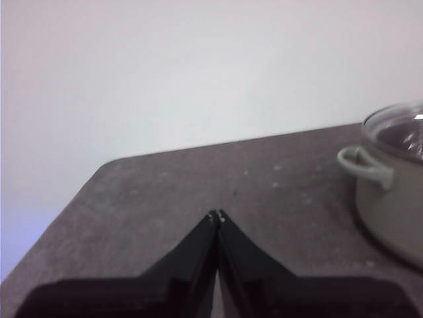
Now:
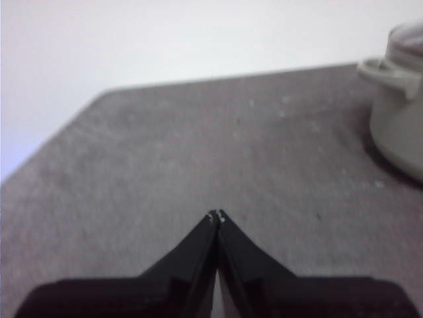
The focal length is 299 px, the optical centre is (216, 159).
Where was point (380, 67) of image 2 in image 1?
[357, 160]
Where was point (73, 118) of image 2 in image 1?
[77, 194]
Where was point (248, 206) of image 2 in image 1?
hidden
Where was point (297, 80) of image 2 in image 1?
[287, 145]
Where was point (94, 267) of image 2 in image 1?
out of view
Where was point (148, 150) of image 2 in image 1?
[151, 229]
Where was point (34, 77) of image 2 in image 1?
[39, 154]
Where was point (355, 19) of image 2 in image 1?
[335, 86]
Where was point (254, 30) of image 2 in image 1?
[244, 100]
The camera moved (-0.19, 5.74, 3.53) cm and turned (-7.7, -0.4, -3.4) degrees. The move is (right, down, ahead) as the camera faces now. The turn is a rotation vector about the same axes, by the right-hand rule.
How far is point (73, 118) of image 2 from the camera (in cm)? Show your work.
Match in image 1: (77, 194)
Lens distortion: small
With the camera's turn undone = (77, 194) rotated by (7.7, 0.4, 3.4) degrees = (80, 145)
Disparity in y = 145 - 118 = 27 px
Pixels from centre = 145 - 159 = -14 px
Depth = (focal length · move down - pixels from centre · move ahead) / disparity = (299 · 5.74 - (-14) · 3.53) / 27 = (1716.26 - (-49.42)) / 27 = 1765.68 / 27 = 65.4 cm
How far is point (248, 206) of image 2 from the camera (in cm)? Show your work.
Match in image 1: hidden, so can't triangulate
Depth ≈ 32.8 cm
